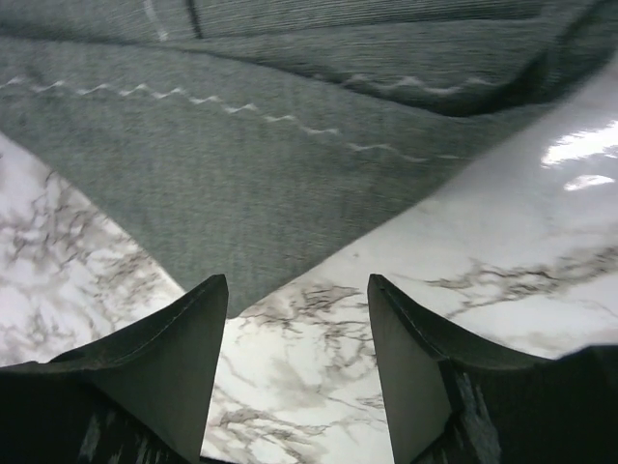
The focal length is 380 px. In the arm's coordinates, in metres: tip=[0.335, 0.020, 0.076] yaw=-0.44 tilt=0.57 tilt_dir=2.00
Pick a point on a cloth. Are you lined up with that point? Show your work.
Cloth: pixel (247, 134)
Spot straight below the gripper: (349, 221)
Offset right in the picture ≈ -0.056 m
Offset up in the picture ≈ 0.039 m
Picture right, in the arm's axes = (cos(yaw), sin(yaw)) = (cos(-0.44), sin(-0.44)) = (0.905, -0.426)
Picture up, in the arm's axes = (-sin(yaw), cos(yaw)) = (0.426, 0.905)
Move = offset right × picture right + offset up × picture up = -0.056 × (0.905, -0.426) + 0.039 × (0.426, 0.905) = (-0.034, 0.059) m
Target = tip + move = (0.335, 0.020) + (-0.034, 0.059) = (0.301, 0.079) m
Distance to move = √((-0.034)² + 0.059²) = 0.068 m
Lined up (within 0.02 m)? 0.068 ≥ 0.02, so no
